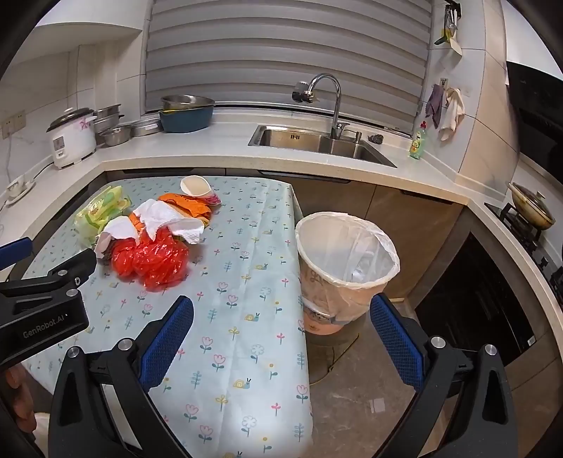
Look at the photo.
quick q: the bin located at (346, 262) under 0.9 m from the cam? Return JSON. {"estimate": true}
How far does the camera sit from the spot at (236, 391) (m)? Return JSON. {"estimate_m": 0.21}
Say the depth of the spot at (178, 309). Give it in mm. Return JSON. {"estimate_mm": 92}
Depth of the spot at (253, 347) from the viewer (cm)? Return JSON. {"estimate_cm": 26}
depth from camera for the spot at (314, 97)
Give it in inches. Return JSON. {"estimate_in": 29}
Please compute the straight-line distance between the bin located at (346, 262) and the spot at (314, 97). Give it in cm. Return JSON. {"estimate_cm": 66}
